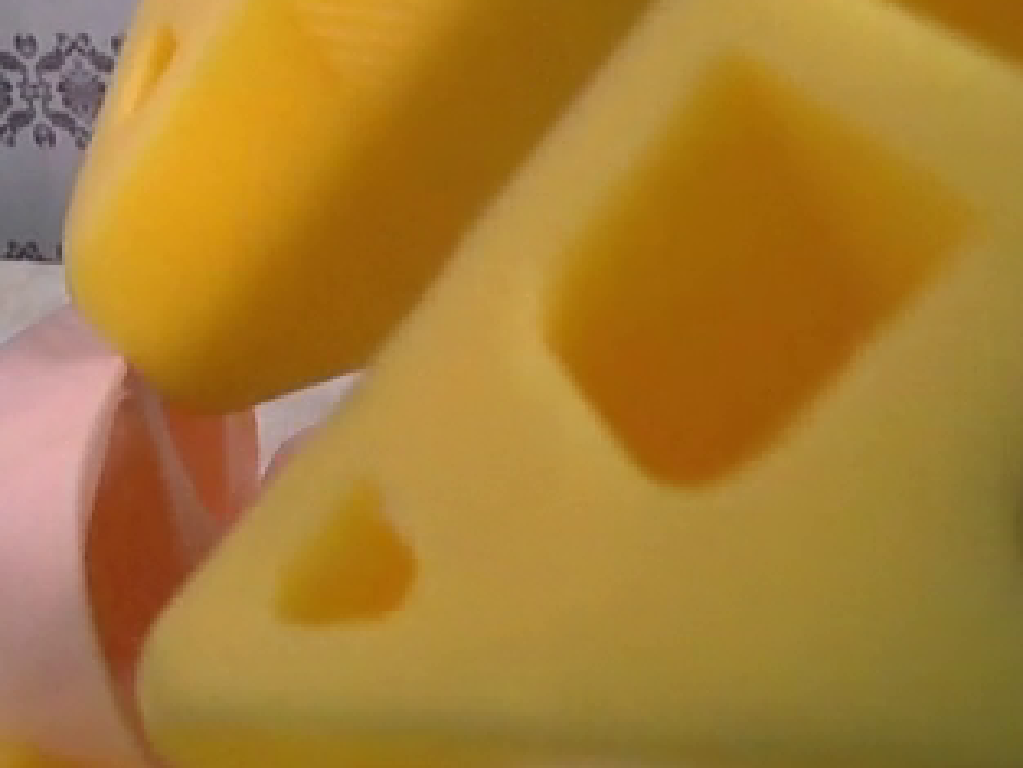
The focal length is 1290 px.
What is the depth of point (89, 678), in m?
0.062
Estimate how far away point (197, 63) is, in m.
0.071
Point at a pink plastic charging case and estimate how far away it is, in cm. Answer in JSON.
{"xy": [67, 498], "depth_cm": 6.4}
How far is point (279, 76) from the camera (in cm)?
7.1
